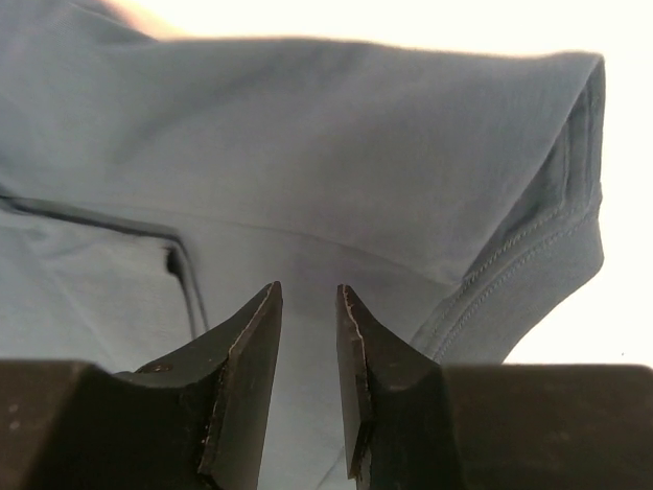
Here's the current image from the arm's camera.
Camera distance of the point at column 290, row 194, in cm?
It's roughly 15.5 centimetres from the lens.

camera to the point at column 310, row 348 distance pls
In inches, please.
That's 7.1 inches.

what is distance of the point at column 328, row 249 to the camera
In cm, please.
Looks like 16.1 centimetres.

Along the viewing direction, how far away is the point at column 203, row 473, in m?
The point at column 203, row 473 sits about 0.064 metres away.

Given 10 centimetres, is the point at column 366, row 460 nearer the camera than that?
Yes.

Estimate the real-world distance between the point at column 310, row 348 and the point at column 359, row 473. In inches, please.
My estimate is 4.4 inches.

